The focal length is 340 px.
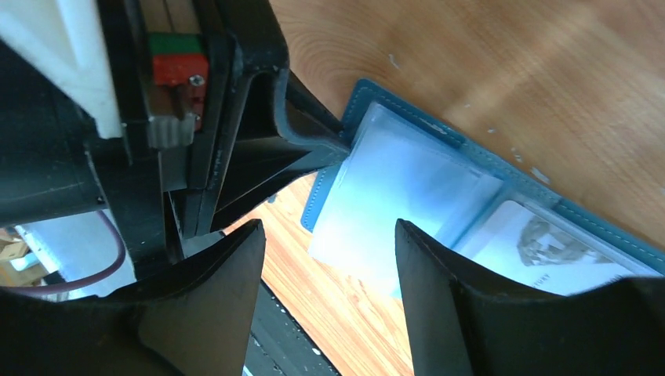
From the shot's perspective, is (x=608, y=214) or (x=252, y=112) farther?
(x=608, y=214)

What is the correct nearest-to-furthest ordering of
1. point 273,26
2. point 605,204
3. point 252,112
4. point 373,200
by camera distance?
point 273,26
point 252,112
point 605,204
point 373,200

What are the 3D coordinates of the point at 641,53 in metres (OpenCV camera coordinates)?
(0.101, -0.043, 0.108)

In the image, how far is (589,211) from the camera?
0.425ft

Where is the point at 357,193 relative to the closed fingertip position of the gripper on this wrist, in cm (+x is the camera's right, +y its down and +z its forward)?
(2.1, -1.4, 3.1)

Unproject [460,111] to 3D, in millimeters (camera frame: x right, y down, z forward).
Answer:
(57, -32, 144)

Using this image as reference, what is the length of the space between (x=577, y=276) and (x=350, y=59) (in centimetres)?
13.5

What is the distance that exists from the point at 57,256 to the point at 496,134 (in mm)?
704

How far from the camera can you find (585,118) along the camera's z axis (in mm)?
122

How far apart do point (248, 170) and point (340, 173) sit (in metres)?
0.065

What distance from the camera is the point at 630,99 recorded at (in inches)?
4.45

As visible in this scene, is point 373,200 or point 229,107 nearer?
point 229,107

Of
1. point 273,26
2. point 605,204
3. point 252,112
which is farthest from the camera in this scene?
point 605,204

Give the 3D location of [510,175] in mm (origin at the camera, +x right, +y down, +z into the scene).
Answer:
(75, -5, 139)

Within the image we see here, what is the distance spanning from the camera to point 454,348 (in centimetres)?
7.4

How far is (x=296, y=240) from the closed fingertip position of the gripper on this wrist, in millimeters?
90

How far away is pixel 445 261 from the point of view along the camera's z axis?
0.092m

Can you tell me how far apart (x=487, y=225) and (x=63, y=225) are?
1.885ft

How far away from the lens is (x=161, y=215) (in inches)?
3.16

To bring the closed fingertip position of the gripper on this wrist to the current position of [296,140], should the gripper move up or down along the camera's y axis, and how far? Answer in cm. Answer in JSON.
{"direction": "up", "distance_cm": 3.2}

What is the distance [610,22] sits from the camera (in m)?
0.109

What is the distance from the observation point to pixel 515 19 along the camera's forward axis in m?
0.121

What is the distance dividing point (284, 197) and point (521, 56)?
15.3 cm

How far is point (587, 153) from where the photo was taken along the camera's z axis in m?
0.125

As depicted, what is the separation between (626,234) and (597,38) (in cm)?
7.3

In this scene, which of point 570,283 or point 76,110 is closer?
point 76,110

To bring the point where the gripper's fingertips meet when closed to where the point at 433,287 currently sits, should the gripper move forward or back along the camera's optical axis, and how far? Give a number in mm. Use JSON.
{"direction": "back", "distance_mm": 61}
